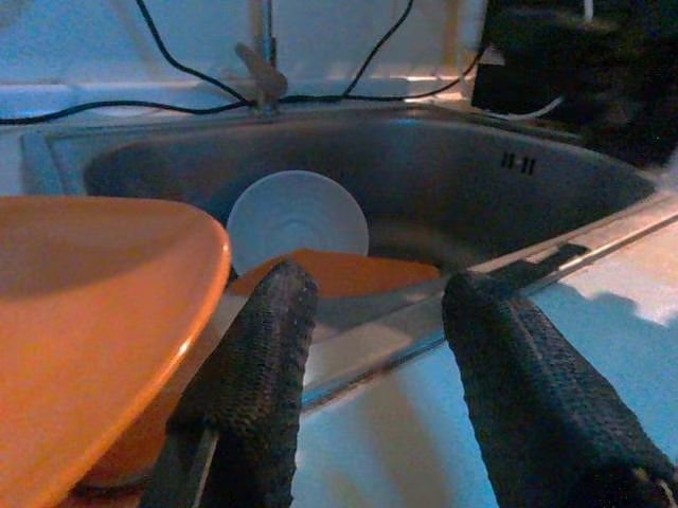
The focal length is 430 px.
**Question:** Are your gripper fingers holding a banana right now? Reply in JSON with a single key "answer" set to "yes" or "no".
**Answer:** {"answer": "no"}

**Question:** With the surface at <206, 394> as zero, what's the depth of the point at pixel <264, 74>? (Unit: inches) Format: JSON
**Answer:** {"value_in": 17.6}

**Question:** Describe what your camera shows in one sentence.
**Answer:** Two dark, textured gripper fingers reach toward a metal sink holding a round white dish and an orange object, with a large orange dish close by on the left and black cables running behind the sink.

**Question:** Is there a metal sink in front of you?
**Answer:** Yes, there is a metal sink in front of you.

